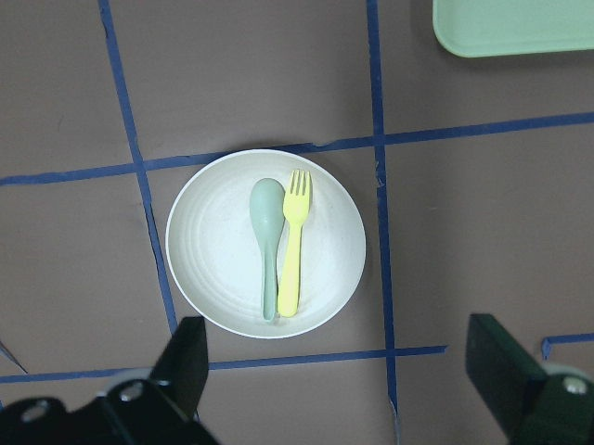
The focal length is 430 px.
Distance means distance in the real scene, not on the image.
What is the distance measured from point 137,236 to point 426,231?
302 millimetres

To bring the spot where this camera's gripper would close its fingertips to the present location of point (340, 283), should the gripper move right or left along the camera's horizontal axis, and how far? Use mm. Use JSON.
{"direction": "right", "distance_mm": 25}

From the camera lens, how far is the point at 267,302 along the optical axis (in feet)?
1.508

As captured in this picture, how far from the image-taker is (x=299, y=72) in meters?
0.406

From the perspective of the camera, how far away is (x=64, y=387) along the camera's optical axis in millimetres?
517

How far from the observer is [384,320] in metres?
0.477

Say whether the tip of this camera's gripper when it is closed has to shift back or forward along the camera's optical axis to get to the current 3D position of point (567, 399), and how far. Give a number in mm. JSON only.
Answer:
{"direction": "back", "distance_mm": 65}

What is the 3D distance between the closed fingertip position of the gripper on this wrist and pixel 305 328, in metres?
0.305

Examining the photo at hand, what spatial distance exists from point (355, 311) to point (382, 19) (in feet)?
0.966

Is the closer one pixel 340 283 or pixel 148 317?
pixel 340 283

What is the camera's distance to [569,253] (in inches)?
17.54

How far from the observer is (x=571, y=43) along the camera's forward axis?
1.271 feet

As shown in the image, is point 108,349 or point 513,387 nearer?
point 513,387

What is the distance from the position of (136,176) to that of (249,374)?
0.255 m

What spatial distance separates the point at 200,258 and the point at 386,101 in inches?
9.69

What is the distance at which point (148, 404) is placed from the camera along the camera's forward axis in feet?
0.312

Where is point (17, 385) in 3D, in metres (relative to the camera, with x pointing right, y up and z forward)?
(-0.345, -0.198, 0.519)

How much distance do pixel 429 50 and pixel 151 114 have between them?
26.9cm

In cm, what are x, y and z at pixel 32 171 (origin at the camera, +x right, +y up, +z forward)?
(-27.7, 5.1, 44.2)

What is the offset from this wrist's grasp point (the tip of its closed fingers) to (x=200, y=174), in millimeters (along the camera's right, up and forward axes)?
(-110, 83, 256)

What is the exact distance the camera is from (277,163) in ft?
1.391

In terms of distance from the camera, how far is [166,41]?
402mm

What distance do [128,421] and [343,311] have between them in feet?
1.314

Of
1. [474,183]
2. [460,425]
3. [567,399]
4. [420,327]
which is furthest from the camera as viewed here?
[460,425]

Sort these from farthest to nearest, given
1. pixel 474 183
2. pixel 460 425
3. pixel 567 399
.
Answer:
pixel 460 425, pixel 474 183, pixel 567 399

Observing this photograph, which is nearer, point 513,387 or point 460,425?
point 513,387

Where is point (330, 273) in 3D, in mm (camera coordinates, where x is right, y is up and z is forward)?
(28, -56, 457)
